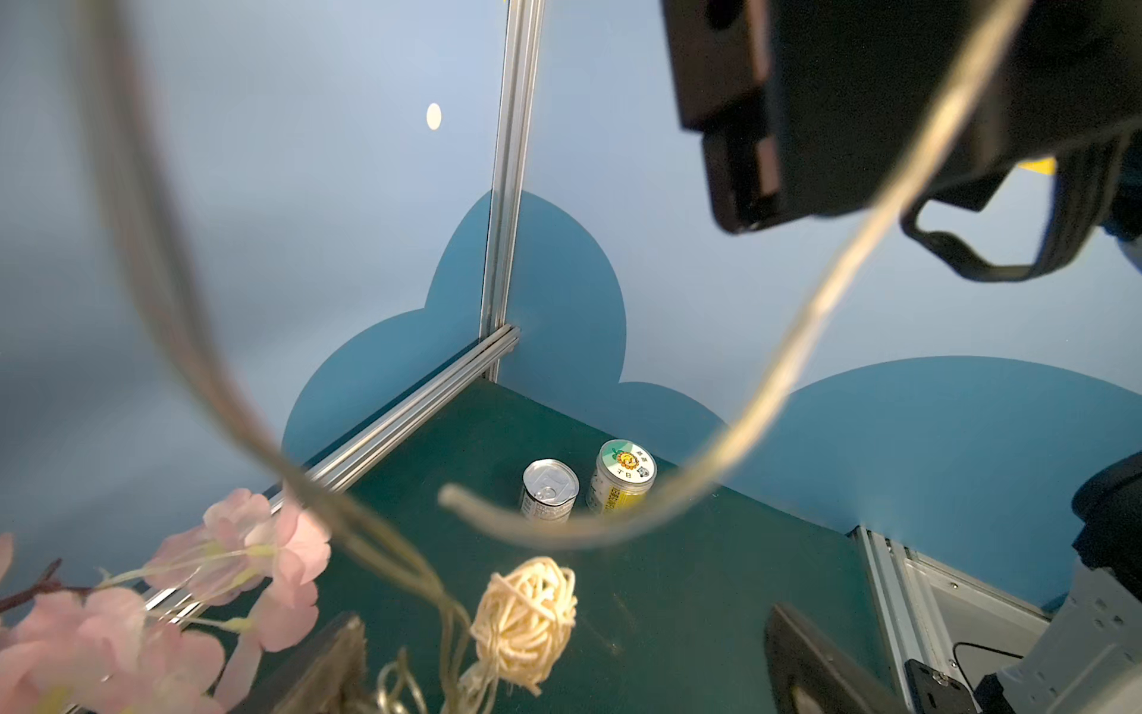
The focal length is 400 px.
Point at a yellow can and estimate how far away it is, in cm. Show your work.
Location: (623, 476)
Opposite edges: (594, 471), (651, 486)
Apparent size = √((651 − 594)² + (486 − 471)²) = 59 px
Real size ≈ 8.0 cm
Distance = focal length × real size ÷ apparent size = 400 × 8.0 ÷ 59 = 54.2 cm
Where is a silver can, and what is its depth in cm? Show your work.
Location: (548, 491)
Opposite edges: (523, 486), (578, 493)
Apparent size = √((578 − 523)² + (493 − 486)²) = 55 px
Real size ≈ 7.4 cm
Distance = focal length × real size ÷ apparent size = 400 × 7.4 ÷ 55 = 53.8 cm
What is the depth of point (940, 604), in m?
0.599
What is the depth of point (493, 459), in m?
0.589
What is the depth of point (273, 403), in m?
0.399
